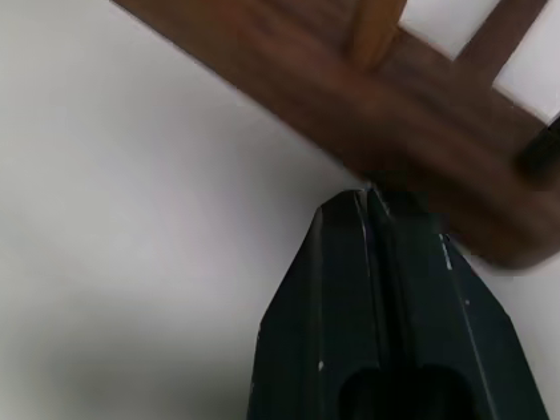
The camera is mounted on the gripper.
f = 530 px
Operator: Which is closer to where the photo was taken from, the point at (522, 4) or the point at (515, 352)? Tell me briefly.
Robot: The point at (515, 352) sits closer.
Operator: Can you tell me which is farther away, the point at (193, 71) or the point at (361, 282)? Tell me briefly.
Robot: My answer is the point at (193, 71).
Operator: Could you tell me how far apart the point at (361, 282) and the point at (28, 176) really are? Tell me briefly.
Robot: I'd say 7.6 cm.
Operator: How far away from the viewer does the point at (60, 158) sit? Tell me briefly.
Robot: That's 11.1 cm.
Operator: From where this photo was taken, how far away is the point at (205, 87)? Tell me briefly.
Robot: I'd estimate 11.9 cm.
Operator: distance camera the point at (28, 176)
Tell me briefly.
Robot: Estimated at 10.9 cm.
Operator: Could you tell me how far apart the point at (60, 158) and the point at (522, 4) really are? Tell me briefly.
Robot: Estimated: 11.7 cm.
